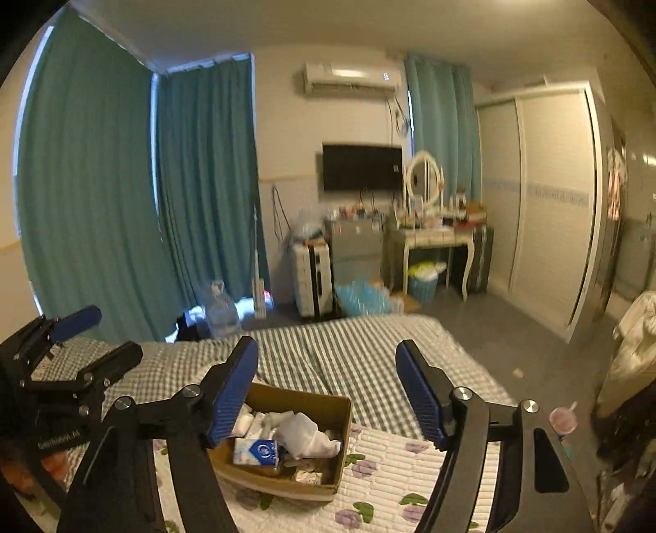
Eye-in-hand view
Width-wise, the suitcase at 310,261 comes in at twenty-nine centimetres.
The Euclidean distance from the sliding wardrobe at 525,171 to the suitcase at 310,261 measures two hundred eleven centimetres.
